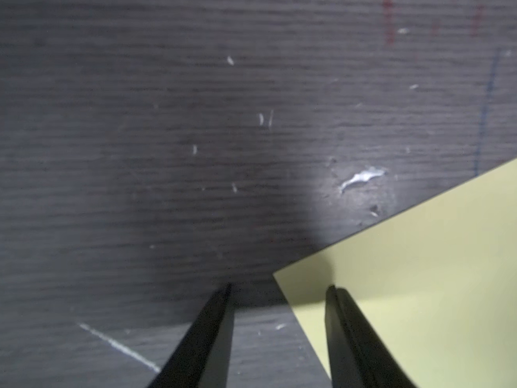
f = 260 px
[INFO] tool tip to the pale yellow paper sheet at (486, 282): 8.6 centimeters
